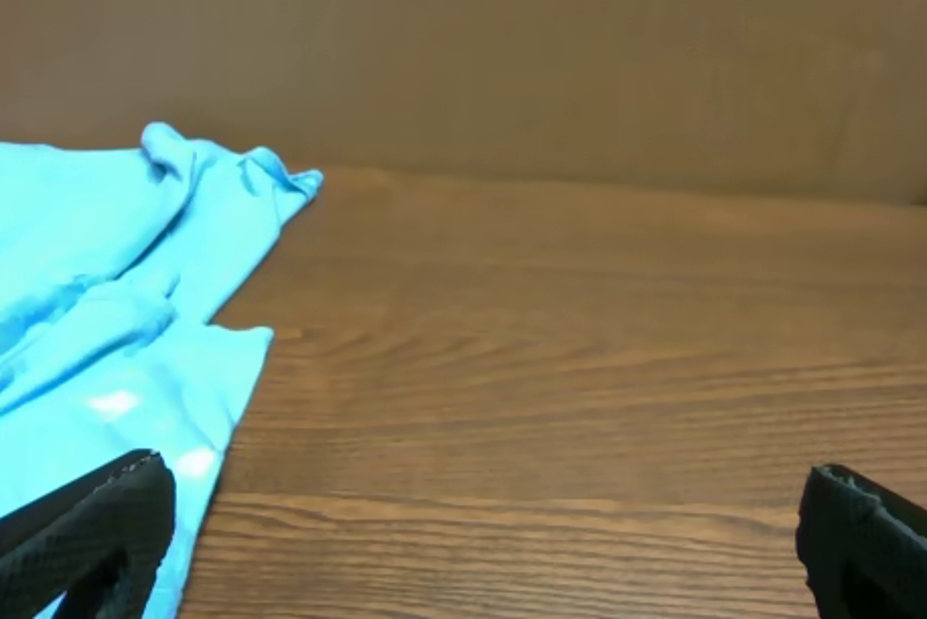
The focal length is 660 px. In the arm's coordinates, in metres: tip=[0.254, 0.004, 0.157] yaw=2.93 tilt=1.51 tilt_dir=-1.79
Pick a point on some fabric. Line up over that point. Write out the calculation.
Fabric: pixel (45, 262)
Going straight down, the gripper lands: below the picture
Gap right in the picture ≈ -0.263 m
Gap up in the picture ≈ 0.285 m
Picture right, in the arm's axes = (cos(yaw), sin(yaw)) = (cos(2.93), sin(2.93)) = (-0.978, 0.210)
Picture up, in the arm's axes = (-sin(yaw), cos(yaw)) = (-0.210, -0.978)
Move = gap right × picture right + gap up × picture up = -0.263 × (-0.978, 0.210) + 0.285 × (-0.210, -0.978) = (0.197, -0.334) m
Target = tip + move = (0.254, 0.004) + (0.197, -0.334) = (0.451, -0.330) m
Distance to move = √(0.197² + (-0.334)²) = 0.388 m
Lined up before the move (within 0.02 m)? 0.388 ≥ 0.02, so no
